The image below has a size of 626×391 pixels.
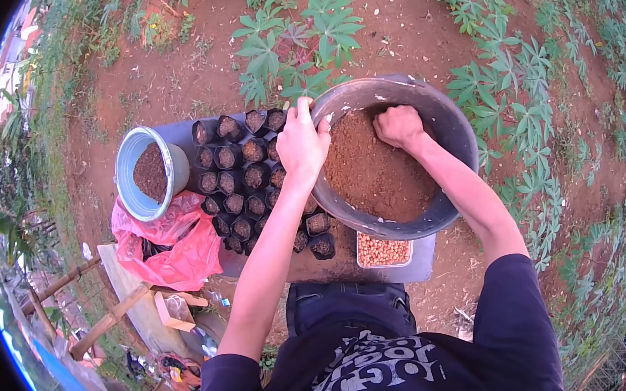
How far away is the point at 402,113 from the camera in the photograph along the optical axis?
0.441 meters

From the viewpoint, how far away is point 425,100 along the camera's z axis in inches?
15.27

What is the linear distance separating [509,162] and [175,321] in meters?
2.488

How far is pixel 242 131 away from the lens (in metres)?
0.609

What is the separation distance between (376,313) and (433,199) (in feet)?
0.951

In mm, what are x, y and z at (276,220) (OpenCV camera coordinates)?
(-54, 36, 346)

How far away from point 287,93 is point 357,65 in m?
0.670

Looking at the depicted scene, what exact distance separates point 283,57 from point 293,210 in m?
1.195

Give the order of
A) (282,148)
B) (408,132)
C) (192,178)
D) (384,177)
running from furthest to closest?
(192,178) → (384,177) → (408,132) → (282,148)

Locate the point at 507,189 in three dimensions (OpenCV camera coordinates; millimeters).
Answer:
(957, -21, 893)

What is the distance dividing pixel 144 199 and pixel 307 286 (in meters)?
0.573

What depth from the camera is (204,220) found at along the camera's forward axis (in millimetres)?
654

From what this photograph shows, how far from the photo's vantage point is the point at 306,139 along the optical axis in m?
0.364

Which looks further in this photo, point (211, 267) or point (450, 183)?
point (211, 267)

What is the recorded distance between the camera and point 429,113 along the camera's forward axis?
1.408ft

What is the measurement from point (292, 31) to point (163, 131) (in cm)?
58.9

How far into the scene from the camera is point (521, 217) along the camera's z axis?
3.052 feet

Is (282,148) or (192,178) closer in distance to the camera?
(282,148)

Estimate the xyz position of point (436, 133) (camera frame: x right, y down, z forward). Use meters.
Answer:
(0.273, -0.137, 0.468)

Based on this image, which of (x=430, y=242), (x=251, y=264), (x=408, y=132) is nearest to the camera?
(x=251, y=264)

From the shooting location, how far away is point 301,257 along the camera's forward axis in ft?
2.205

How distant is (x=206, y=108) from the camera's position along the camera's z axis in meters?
1.383
